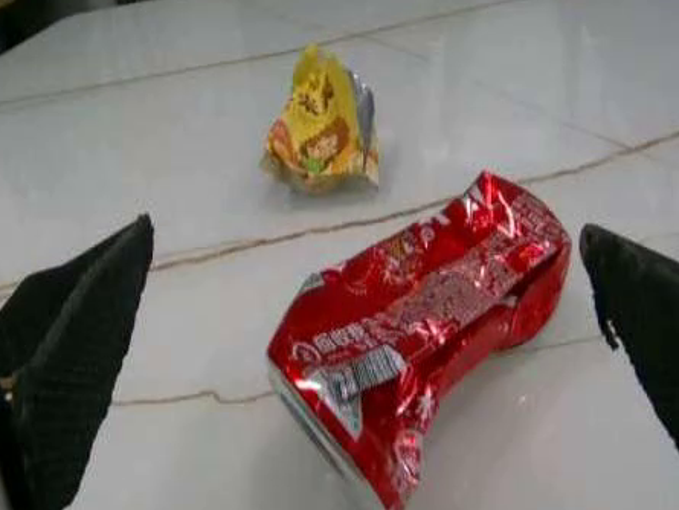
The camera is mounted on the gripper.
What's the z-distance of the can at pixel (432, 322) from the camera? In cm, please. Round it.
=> 17
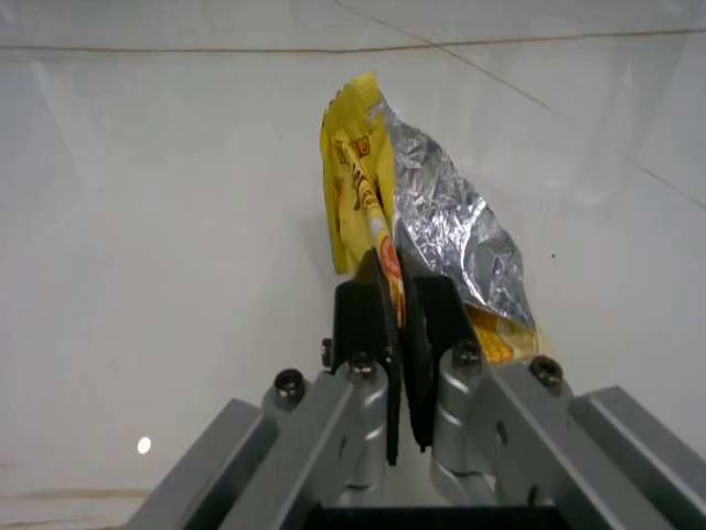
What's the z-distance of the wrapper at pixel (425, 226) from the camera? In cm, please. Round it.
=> 13
